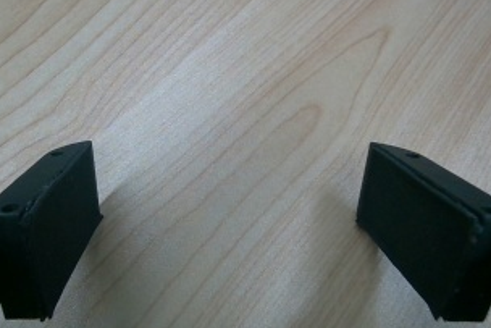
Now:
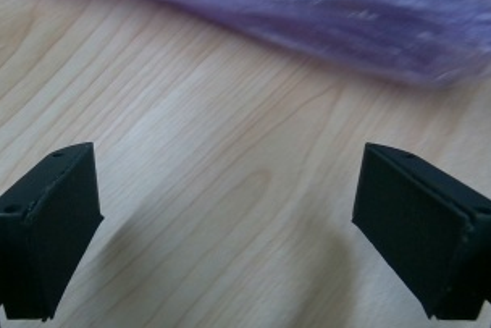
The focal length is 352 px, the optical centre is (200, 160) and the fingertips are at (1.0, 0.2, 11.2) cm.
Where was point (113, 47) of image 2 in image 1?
out of view
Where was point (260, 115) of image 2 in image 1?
[310, 53]
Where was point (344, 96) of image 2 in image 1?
[392, 38]
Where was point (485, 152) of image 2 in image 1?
out of view
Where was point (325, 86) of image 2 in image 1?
[371, 29]
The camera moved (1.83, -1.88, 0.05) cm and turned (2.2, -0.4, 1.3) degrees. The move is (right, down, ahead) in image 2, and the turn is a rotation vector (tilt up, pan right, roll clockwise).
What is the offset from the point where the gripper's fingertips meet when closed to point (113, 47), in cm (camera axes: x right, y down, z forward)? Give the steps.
Match in image 1: out of view, so can't triangulate
Depth ~ 15.0 cm
Right of the camera = (x - centre x) * depth / focal length = (113 - 200) * 15.0 / 352 = -3.7 cm
Down from the camera = (y - centre y) * depth / focal length = (47 - 160) * 15.0 / 352 = -4.8 cm
From the fingertips = (right, down, depth) - fingertips = (-3.7, -4.8, 15.0) - (1.0, 0.2, 11.2) = (-4.7, -5.0, 3.8) cm
Would closing now pinch that exact spot? no
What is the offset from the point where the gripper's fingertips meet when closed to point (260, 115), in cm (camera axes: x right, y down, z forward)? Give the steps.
Match in image 1: (310, 53)
Lens distortion: small
Corrected for the turn = (310, 53) rotated by (-2.2, 0.4, -1.3) degrees = (309, 65)
Parallax in y = 65 - 115 = -50 px
Pixels from centre = 65 - 160 = -95 px
Depth = (focal length * move down - pixels from centre * move ahead) / parallax = (352 * (-1.88) - (-95) * 0.05) / (-50) = (-661.76 - (-4.75)) / (-50) = -657.01 / (-50) = 13.1 cm
Right of the camera = (x - centre x) * depth / focal length = (260 - 200) * 13.1 / 352 = 2.2 cm
Down from the camera = (y - centre y) * depth / focal length = (115 - 160) * 13.1 / 352 = -1.7 cm
From the fingertips = (right, down, depth) - fingertips = (2.2, -1.7, 13.1) - (1.0, 0.2, 11.2) = (1.2, -1.9, 1.9) cm
Would closing now pinch that exact spot? no
